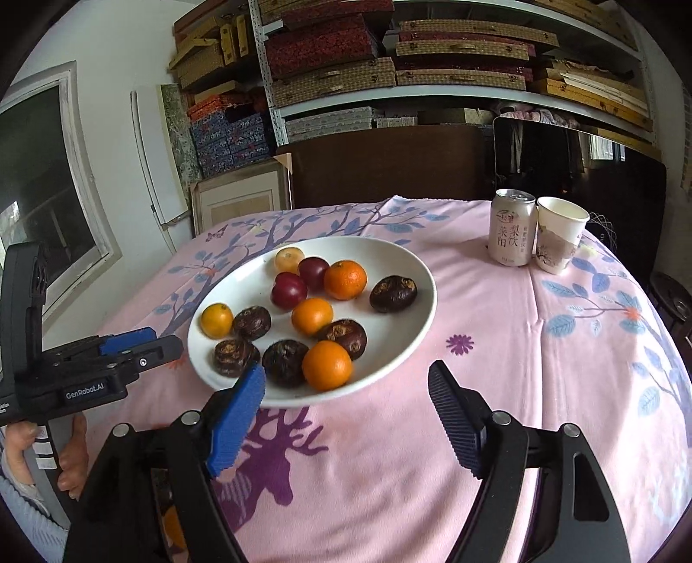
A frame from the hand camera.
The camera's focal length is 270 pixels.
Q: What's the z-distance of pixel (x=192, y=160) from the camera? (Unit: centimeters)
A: around 124.1 cm
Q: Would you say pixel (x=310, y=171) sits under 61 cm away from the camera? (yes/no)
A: no
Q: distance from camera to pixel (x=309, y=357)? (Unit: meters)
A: around 0.186 m
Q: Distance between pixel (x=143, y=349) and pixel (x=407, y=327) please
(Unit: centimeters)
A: around 21.2 cm
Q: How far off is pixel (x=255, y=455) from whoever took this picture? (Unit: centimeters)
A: around 16.6 cm
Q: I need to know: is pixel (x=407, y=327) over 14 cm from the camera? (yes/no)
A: yes
